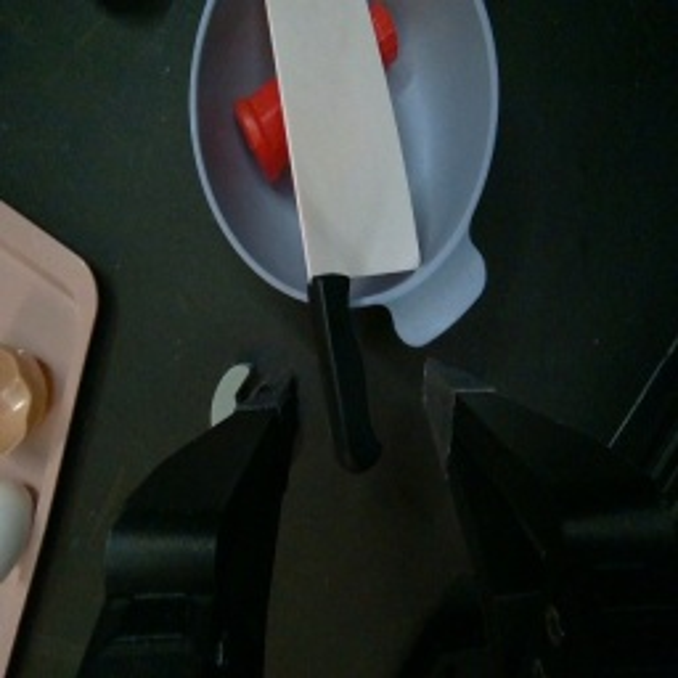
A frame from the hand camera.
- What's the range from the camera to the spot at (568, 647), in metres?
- Approximately 0.070 m.
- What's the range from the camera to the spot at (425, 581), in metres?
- Approximately 0.212 m.
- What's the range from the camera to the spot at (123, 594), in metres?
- Approximately 0.070 m.
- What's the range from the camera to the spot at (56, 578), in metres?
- Approximately 0.207 m.
